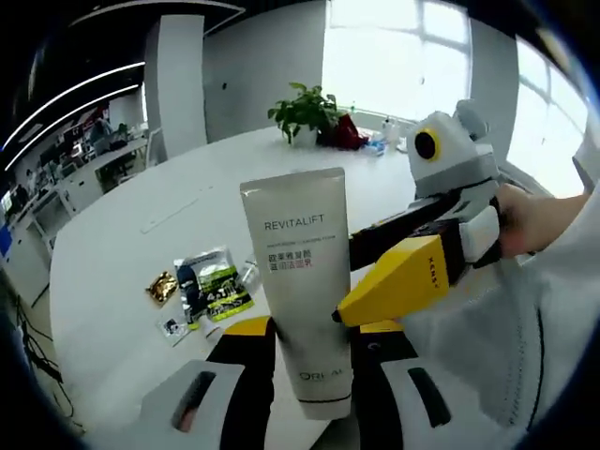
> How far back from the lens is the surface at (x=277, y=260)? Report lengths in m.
0.089 m
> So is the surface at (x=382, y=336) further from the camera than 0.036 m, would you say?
yep
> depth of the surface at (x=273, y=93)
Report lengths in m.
2.365 m
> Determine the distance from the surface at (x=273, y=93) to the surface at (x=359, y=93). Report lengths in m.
1.218 m
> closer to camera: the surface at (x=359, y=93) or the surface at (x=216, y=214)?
the surface at (x=216, y=214)
